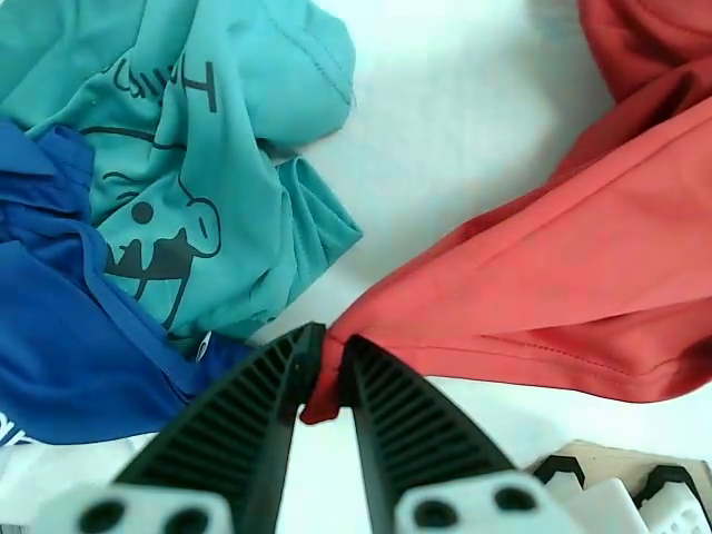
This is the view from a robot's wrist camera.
Camera distance of the spot at (207,30)? (Unit: centimetres) Just the number.
17.2
Camera distance of the spot at (465,193)? (Unit: centimetres) Just the number.
22.7
Camera distance of the spot at (286,224)? (Unit: centimetres) Just the number.
21.7
